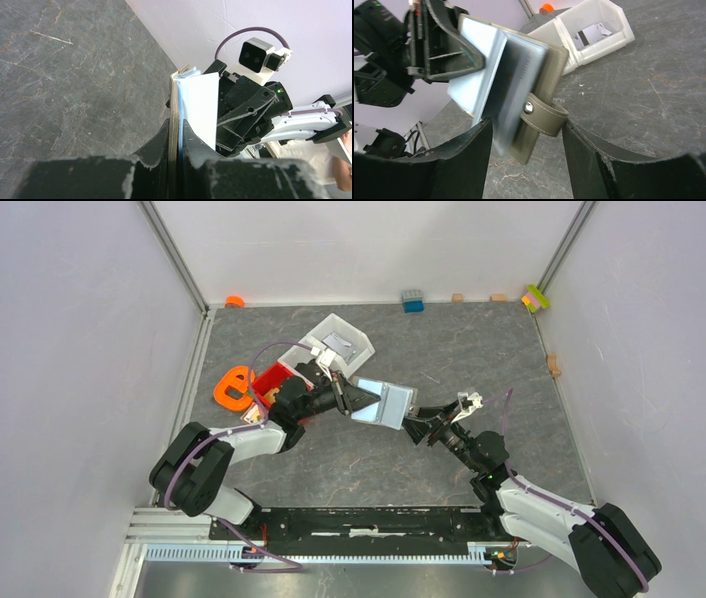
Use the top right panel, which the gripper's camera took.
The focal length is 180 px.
The lateral correction needed for the blurred card seen at (x=513, y=87) is to the left.
To center on the holder seen at (x=548, y=79), the arm must translate right.
